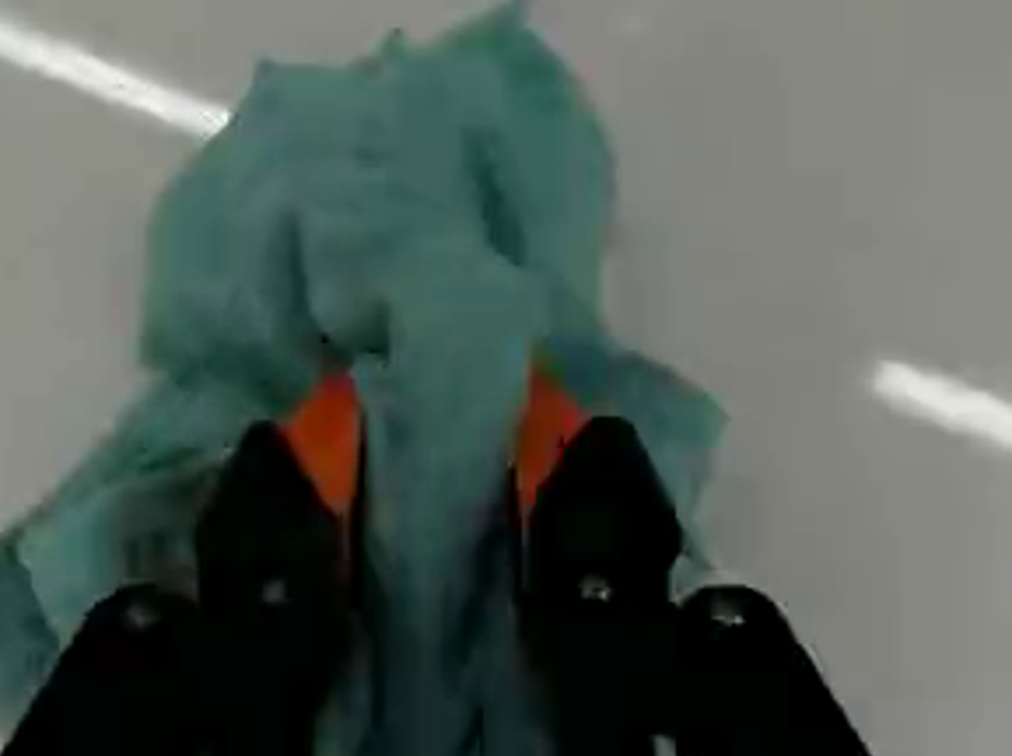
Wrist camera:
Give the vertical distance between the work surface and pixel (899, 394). 0mm
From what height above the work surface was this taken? 207mm
